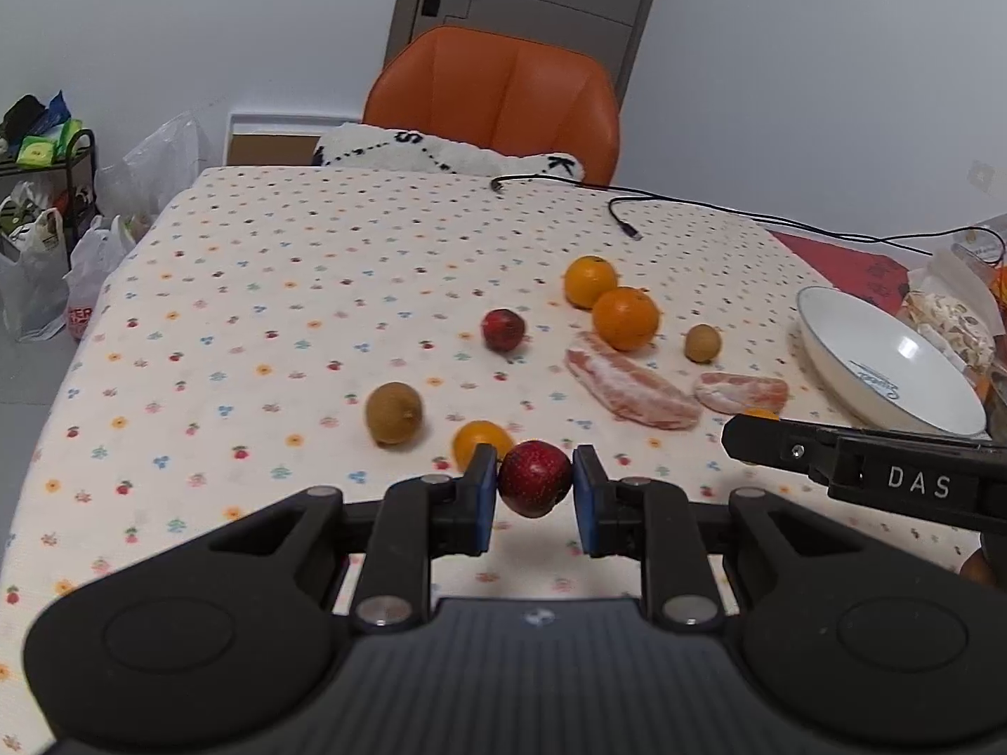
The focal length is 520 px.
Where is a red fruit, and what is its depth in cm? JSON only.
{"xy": [501, 329], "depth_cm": 29.5}
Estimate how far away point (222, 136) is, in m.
1.391
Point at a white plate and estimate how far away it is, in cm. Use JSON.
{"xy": [884, 370], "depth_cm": 41.3}
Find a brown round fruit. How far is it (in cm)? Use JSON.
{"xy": [392, 411], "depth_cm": 21.6}
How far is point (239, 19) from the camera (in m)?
1.206
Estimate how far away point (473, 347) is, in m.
0.305
